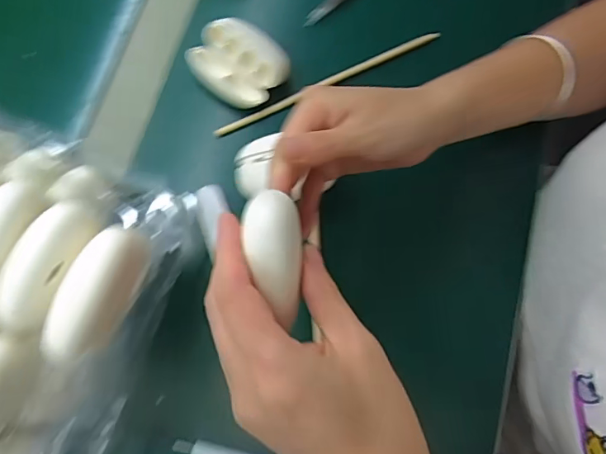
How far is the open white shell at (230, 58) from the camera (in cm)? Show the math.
Opposite edges: (207, 23), (279, 86)
True span ≈ 7.3 cm
Span in the image = sqrt((279 - 207)^2 + (86 - 23)^2) = 96 px
Focal length ≈ 480 px
Distance = focal length * true span / span in the image = 480 * 7.3 / 96 = 36.5 cm
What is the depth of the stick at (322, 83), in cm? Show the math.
Opposite edges: (215, 135), (438, 33)
True span ≈ 19.2 cm
Span in the image = sqrt((438 - 215)^2 + (135 - 33)^2) = 245 px
Distance = focal length * true span / span in the image = 480 * 19.2 / 245 = 37.6 cm
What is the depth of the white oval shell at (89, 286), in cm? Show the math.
Opposite edges: (133, 228), (58, 362)
True span ≈ 7.8 cm
Span in the image = sqrt((133 - 58)^2 + (362 - 228)^2) = 154 px
Distance = focal length * true span / span in the image = 480 * 7.8 / 154 = 24.3 cm
